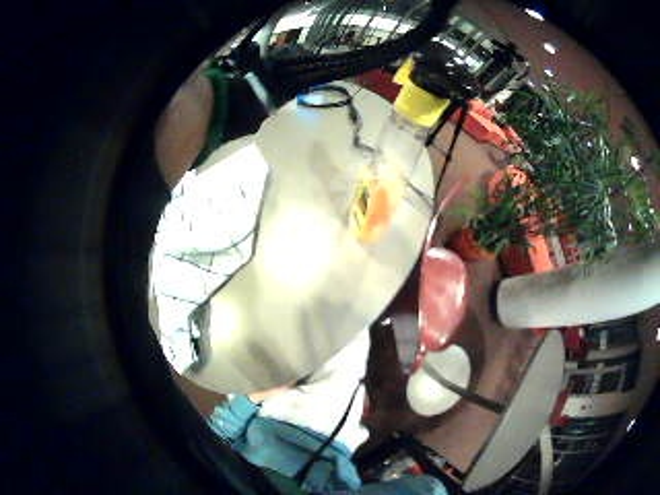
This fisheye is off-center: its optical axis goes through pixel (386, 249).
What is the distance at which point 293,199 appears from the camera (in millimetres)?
228

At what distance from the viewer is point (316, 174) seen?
0.833ft
